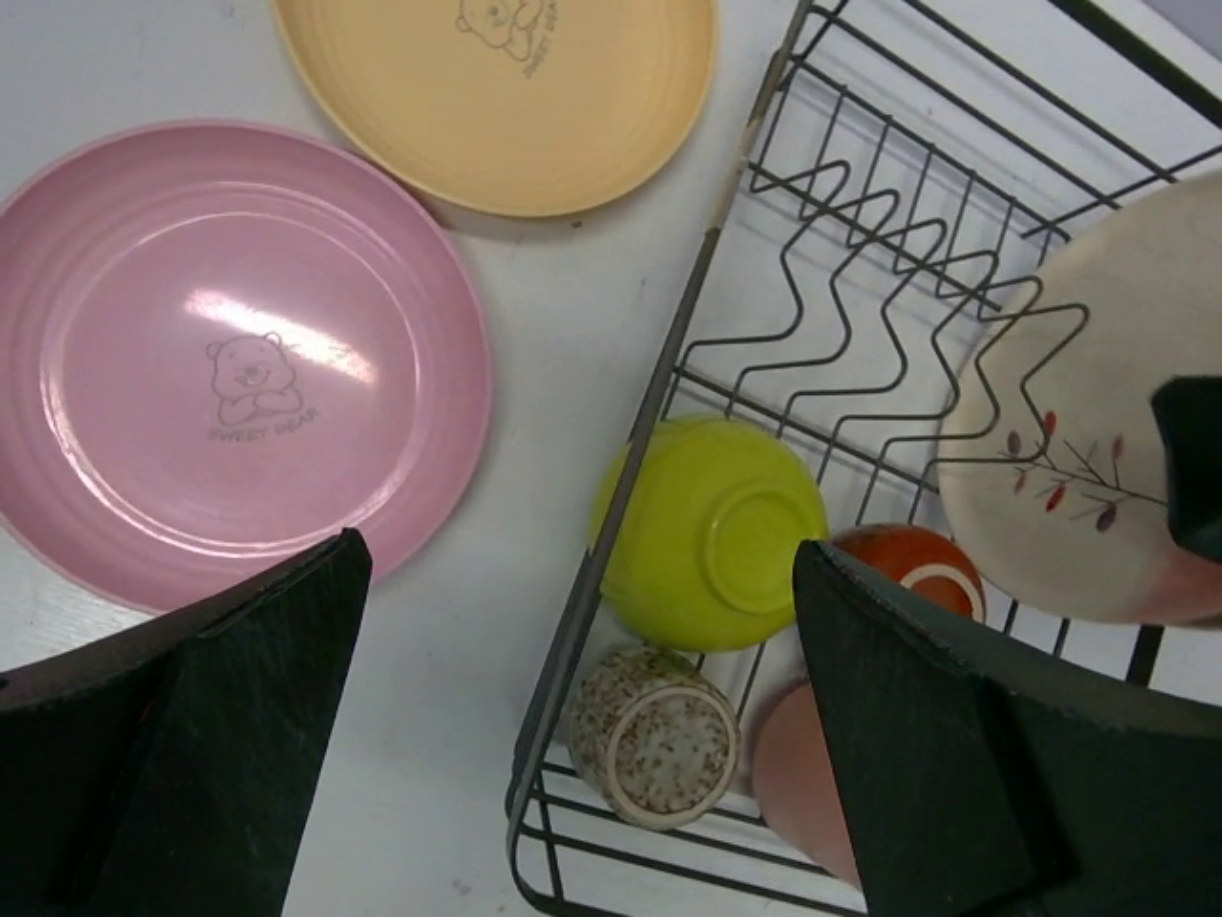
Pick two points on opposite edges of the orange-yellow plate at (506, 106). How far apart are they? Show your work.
Real size ≈ 16.9 cm
Edge pixels: (325, 107), (699, 107)
Size in pixels = 699 − 325 = 374 px
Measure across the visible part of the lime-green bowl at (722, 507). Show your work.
Real size ≈ 9.9 cm
Edge pixels: (683, 651), (759, 428)
Size in pixels = √((759 − 683)² + (651 − 428)²) = 236 px
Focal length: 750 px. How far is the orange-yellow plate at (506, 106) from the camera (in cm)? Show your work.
Distance from the camera = focal length × real size ÷ size in pixels = 750 × 16.9 ÷ 374 = 33.9 cm
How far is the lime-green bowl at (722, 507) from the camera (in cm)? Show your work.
Distance from the camera = focal length × real size ÷ size in pixels = 750 × 9.9 ÷ 236 = 31.5 cm
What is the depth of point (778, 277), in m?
0.392
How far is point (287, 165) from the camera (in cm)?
30.9
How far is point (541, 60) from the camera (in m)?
0.355
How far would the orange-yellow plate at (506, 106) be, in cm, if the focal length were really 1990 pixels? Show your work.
Distance from the camera = focal length × real size ÷ size in pixels = 1990 × 16.9 ÷ 374 = 89.9 cm
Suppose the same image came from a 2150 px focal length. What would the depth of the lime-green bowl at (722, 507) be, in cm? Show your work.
Distance from the camera = focal length × real size ÷ size in pixels = 2150 × 9.9 ÷ 236 = 90.2 cm
